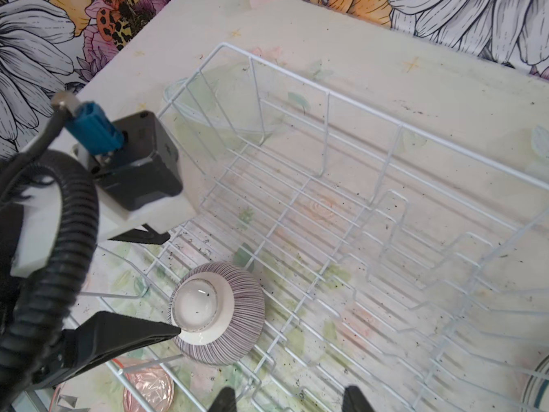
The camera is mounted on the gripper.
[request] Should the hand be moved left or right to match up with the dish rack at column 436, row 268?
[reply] right
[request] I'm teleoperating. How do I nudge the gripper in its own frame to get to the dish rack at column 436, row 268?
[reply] right: 181 mm, down: 84 mm and forward: 218 mm
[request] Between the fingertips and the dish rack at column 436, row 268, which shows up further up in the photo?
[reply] the dish rack at column 436, row 268
